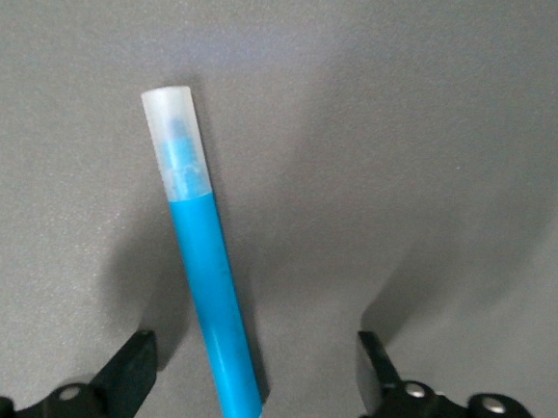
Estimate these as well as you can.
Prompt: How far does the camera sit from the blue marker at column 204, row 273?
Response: roughly 125 millimetres

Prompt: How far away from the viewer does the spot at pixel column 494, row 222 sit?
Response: roughly 145 millimetres

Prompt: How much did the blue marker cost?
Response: Can't tell from the photo

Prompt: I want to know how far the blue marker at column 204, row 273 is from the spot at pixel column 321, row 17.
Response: roughly 93 millimetres

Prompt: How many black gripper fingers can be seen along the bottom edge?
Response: There are two black gripper fingers.

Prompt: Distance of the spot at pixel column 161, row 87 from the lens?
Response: roughly 122 millimetres

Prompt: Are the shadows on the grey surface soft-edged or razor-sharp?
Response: Mostly soft-edged

